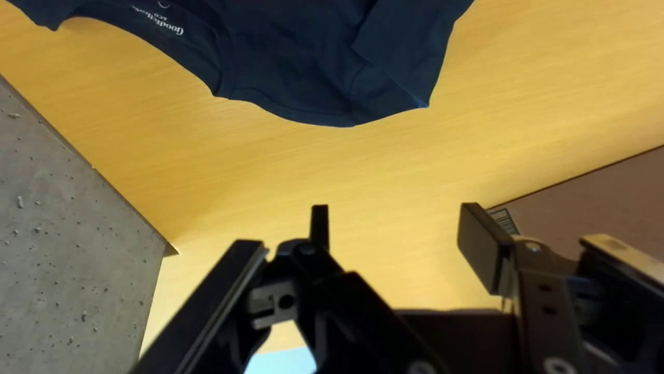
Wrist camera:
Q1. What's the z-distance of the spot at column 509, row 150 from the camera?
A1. 0.448 m.

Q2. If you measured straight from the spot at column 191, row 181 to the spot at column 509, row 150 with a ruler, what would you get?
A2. 0.376 m.

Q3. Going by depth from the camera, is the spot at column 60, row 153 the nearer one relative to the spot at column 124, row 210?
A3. Yes.

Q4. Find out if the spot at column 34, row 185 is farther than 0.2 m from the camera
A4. Yes.

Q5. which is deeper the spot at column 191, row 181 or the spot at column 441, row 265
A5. The spot at column 441, row 265.

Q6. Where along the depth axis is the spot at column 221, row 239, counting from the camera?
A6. 0.530 m.

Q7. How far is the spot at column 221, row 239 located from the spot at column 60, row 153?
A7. 0.215 m.

